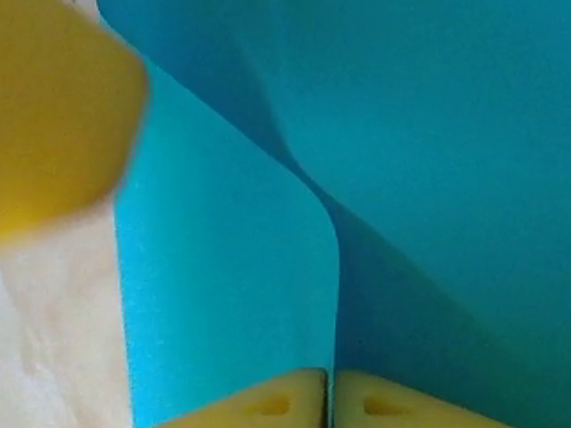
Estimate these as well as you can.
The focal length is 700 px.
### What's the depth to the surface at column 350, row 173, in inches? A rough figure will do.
4 in

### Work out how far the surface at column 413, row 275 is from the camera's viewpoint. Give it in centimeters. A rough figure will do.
9 cm

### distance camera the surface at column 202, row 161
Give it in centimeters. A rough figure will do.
11 cm

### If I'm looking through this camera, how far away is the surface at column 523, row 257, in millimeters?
81 mm

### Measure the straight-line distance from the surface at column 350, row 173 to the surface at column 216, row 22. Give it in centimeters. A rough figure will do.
3 cm

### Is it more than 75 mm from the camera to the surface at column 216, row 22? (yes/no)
yes

